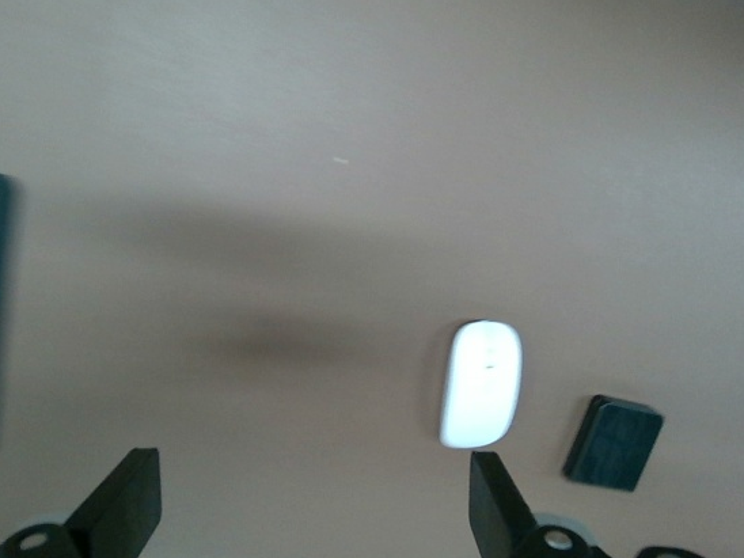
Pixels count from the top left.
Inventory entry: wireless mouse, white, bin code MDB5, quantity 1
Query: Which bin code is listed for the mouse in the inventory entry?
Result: MDB5
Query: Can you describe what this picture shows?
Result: A white computer mouse and a small dark rectangular block lie on a plain surface, with black gripper fingers showing along the bottom edge and part of a dark object at the left edge.
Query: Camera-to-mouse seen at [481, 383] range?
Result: 42.8 cm
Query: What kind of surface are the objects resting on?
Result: A plain, smooth greyish-beige surface
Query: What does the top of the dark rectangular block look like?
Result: It has faint streaks across a dark, slightly bluish-green face.
